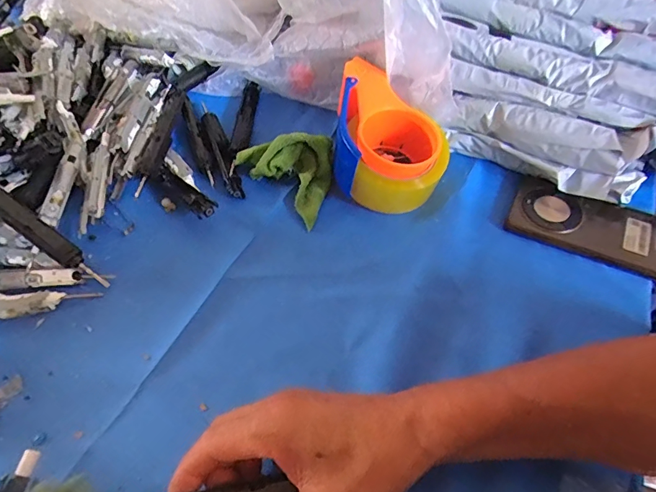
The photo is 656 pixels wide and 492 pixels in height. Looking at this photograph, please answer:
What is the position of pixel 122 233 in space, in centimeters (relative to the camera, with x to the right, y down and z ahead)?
(-20.6, -1.2, 42.9)

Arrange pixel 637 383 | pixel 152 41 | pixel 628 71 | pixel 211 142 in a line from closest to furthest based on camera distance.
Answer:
pixel 637 383, pixel 628 71, pixel 211 142, pixel 152 41

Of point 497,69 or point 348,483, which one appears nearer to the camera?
point 348,483

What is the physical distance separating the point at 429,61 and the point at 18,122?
17.00 inches

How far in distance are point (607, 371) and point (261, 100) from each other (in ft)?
1.511

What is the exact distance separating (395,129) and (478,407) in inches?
11.24

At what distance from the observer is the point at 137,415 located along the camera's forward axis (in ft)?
1.064

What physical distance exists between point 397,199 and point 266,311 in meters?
0.161

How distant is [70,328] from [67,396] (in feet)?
0.198

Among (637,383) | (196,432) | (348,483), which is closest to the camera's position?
(348,483)

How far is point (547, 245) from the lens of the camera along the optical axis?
396 millimetres

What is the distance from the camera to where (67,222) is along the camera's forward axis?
0.434 metres

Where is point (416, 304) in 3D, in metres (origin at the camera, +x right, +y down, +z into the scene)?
(0.076, 0.050, 0.367)

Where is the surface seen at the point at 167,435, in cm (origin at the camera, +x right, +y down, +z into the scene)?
(-11.9, 14.1, 31.6)

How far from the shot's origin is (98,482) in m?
0.296

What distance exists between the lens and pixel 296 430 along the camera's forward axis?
237 millimetres

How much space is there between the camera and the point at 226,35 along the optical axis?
1.839ft

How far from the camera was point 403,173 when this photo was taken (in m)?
0.393

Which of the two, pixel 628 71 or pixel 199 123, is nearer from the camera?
pixel 628 71

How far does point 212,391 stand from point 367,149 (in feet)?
0.801

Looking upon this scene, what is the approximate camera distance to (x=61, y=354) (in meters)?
0.357

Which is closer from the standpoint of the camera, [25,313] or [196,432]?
[196,432]

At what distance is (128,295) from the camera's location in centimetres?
38.5
